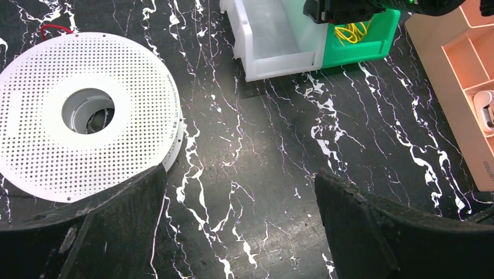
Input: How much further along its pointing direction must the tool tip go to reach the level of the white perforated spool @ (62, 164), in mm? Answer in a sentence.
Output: In the gripper's forward direction, the gap from the tips to the white perforated spool @ (62, 164) measures 64 mm.
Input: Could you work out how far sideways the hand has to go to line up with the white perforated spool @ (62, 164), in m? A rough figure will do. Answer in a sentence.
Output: The TCP must translate sideways to align with the white perforated spool @ (62, 164), by 0.18 m left.
